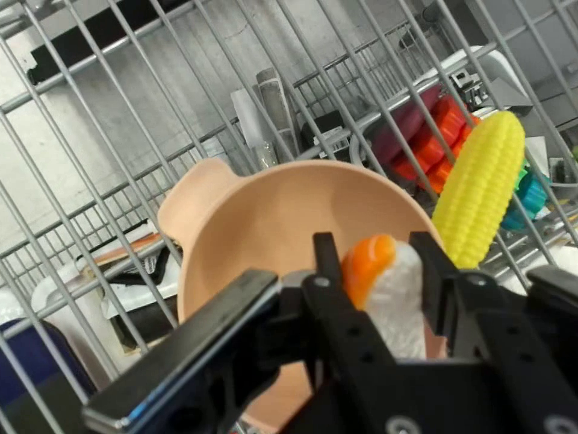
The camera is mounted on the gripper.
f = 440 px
**Question:** How far from the camera would you say the bowl at (251, 242) is? A rough figure will do.
**Answer:** The camera sees the bowl at (251, 242) at a depth of 22cm.

**Question:** The spot at pixel (184, 285) vs the spot at pixel (435, 411): how much deeper into the scene is the first? A rough figure will do.
**Answer:** Along the optical axis, the spot at pixel (184, 285) is offset behind the spot at pixel (435, 411) by 11cm.

**Question:** Along the viewing direction, how far away is the spot at pixel (0, 296)? A rough figure will do.
**Answer:** The spot at pixel (0, 296) is at a depth of 61cm.

**Question:** What's the range from the camera to the spot at pixel (139, 89)? A rough figure will do.
**Answer:** Relative to the camera, the spot at pixel (139, 89) sits at a depth of 83cm.

**Question:** From the camera, how far is the spot at pixel (257, 259)? A rough figure will do.
**Answer:** Looking through the camera, the spot at pixel (257, 259) is about 22cm away.

**Question:** What's the range from the camera to the spot at pixel (574, 215)? A rough figure will do.
**Answer:** The camera's distance to the spot at pixel (574, 215) comes out to 26cm.

**Question:** Give me the range from the camera to the spot at pixel (193, 330). A rough figure will do.
**Answer:** The z-distance from the camera to the spot at pixel (193, 330) is 10cm.

